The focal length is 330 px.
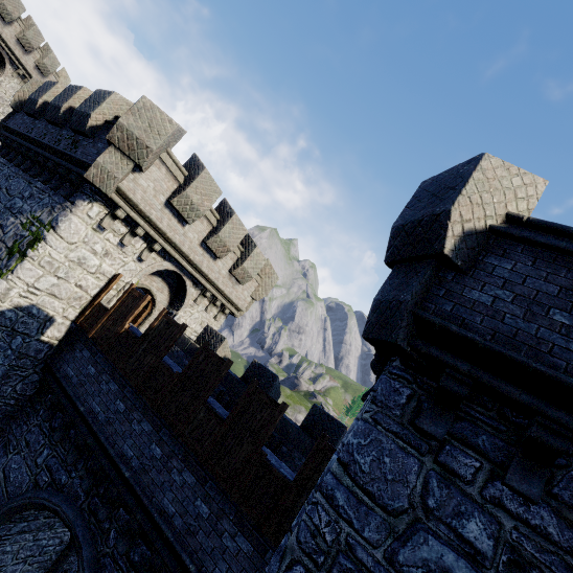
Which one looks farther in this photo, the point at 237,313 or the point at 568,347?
the point at 237,313

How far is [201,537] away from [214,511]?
54cm

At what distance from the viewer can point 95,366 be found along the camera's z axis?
410 inches

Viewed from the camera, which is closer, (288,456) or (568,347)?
(568,347)

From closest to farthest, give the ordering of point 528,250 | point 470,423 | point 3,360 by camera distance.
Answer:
point 470,423, point 528,250, point 3,360

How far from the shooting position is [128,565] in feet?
26.1

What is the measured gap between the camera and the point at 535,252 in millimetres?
4763

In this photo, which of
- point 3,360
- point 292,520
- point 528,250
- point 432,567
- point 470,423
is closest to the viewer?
point 432,567

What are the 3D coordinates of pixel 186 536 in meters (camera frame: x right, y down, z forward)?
(-2.20, 5.43, 7.41)

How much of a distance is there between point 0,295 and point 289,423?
973 cm

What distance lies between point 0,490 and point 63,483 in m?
2.43

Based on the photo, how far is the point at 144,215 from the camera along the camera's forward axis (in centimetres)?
1132

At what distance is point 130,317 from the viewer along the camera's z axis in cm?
1056

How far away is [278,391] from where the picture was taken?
13468 millimetres

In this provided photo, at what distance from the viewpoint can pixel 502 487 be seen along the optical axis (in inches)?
162

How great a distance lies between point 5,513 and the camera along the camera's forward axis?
9301mm

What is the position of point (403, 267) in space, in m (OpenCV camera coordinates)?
(1.88, -0.33, 5.56)

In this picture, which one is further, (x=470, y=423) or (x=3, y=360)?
(x=3, y=360)

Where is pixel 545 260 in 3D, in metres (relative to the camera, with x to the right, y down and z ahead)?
(3.44, -0.36, 4.68)

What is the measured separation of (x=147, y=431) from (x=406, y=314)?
24.7 feet

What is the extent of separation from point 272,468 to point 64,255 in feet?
29.0

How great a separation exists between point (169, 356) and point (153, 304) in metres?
2.45

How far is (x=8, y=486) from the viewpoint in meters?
9.88
